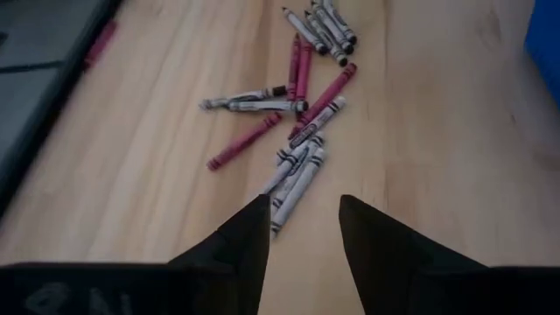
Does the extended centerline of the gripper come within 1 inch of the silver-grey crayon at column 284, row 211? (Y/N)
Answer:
N
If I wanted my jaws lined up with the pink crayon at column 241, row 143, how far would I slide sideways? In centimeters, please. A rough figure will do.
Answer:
5 centimeters to the left
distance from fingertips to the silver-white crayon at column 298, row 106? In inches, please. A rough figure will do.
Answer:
6 inches
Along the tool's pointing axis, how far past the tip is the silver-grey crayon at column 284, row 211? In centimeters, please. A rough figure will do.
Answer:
9 centimeters
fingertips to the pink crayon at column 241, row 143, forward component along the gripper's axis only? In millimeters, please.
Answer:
145 millimeters
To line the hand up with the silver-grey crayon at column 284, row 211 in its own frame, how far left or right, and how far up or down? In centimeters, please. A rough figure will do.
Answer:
1 centimeter to the left and 5 centimeters down
